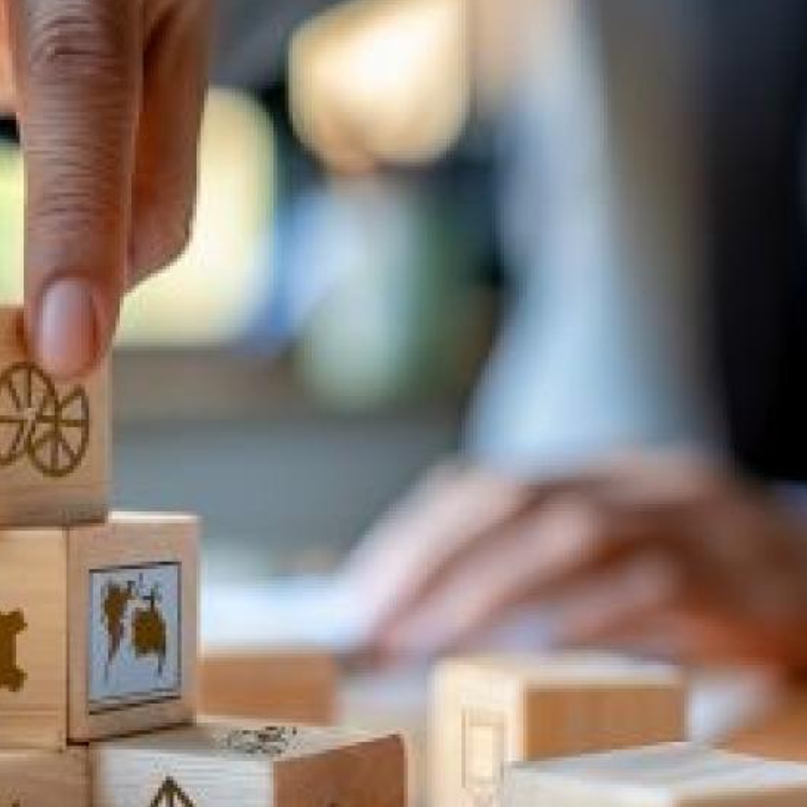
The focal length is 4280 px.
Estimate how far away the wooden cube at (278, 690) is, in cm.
70.4
